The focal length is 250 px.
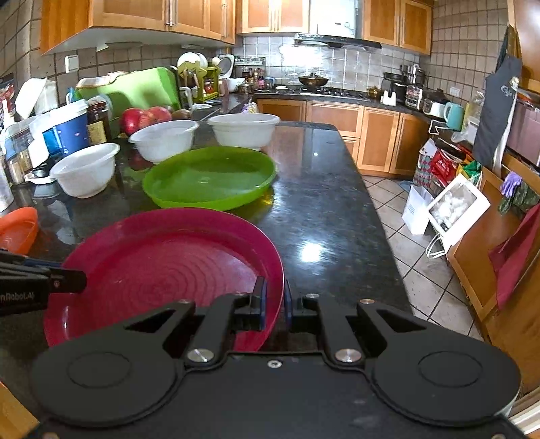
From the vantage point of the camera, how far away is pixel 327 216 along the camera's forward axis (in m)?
0.29

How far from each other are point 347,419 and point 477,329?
68.67 inches

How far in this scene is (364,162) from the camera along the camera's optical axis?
8.857 ft

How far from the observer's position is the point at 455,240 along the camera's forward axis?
4.005 feet

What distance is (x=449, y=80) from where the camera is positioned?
1780 mm

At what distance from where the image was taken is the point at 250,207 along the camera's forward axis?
300mm

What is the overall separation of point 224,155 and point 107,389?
0.41m

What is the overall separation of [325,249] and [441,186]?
2.05m

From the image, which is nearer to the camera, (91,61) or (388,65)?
(91,61)

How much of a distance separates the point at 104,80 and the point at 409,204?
2232 millimetres

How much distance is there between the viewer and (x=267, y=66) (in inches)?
105.12

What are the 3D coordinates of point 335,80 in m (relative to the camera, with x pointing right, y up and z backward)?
(0.722, 1.757, -2.691)

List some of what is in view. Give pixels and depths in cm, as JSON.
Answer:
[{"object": "black granite counter", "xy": [321, 203], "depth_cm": 31.1}]

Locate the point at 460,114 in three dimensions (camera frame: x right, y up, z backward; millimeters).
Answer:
(1519, 893, -1532)

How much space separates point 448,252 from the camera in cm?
153.5

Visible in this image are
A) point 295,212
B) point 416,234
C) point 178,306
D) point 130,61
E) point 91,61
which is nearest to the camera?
point 178,306

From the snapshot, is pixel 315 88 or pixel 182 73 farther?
pixel 315 88

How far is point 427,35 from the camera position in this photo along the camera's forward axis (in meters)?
1.87
